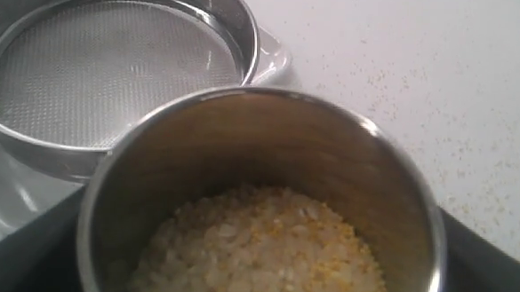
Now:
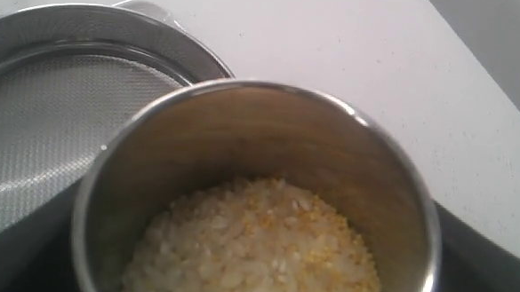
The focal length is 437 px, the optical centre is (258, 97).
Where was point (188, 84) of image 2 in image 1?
[202, 18]
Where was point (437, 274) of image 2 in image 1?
on the gripper
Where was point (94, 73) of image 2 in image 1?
[118, 15]
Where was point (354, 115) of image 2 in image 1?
moved
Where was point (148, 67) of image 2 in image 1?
[165, 7]
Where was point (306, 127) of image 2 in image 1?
moved
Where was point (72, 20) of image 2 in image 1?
out of view
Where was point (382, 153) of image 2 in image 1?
on the gripper
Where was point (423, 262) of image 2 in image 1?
on the gripper
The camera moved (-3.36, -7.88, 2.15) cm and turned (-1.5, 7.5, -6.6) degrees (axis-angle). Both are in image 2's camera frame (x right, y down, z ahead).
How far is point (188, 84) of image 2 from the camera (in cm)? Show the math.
Same point in image 1: (202, 18)
Lens distortion: small
Without the rotation = (202, 18) rotated by (1.5, -7.5, 6.6) degrees = (153, -5)
Parallax in y = -5 − 84 = -89 px
Pixels from centre = -5 − 97 = -102 px
Depth = (focal length × move down − pixels from centre × move ahead) / parallax = (437 × (-7.88) − (-102) × 2.15) / (-89) = (-3443.56 − (-219.3)) / (-89) = -3224.26 / (-89) = 36.2 cm
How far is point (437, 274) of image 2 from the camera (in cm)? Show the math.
Same point in image 1: it moves with the camera, so can't triangulate
Depth ≈ 8.7 cm
